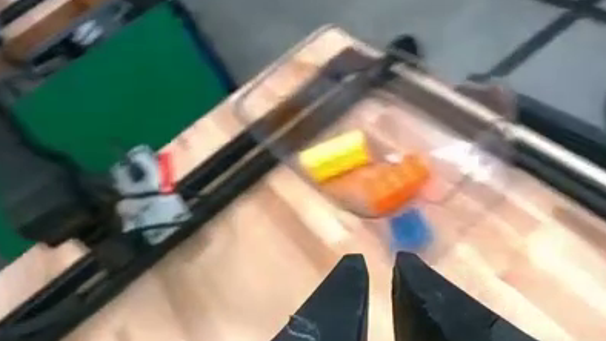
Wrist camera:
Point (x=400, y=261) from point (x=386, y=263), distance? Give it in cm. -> 37.3 centimeters.
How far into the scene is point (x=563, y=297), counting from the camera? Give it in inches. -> 14.7 inches.
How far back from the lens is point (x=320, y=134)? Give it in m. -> 0.614 meters.
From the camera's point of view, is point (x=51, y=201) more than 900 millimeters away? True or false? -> False.
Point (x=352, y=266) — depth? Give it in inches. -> 3.8 inches.
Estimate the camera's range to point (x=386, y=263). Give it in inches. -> 18.1 inches.
